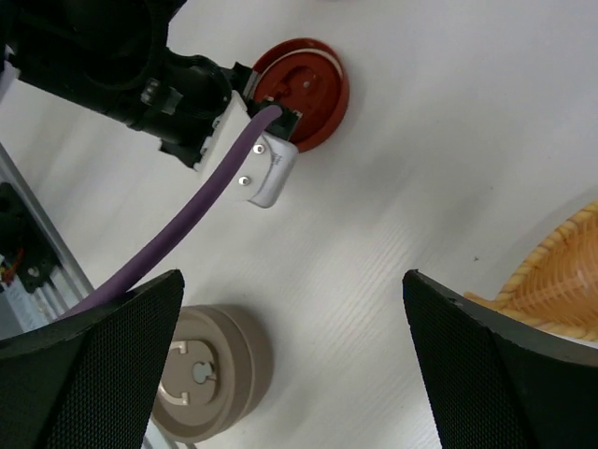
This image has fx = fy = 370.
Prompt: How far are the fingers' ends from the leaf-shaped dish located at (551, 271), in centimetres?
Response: The leaf-shaped dish located at (551, 271) is 20.4 centimetres away.

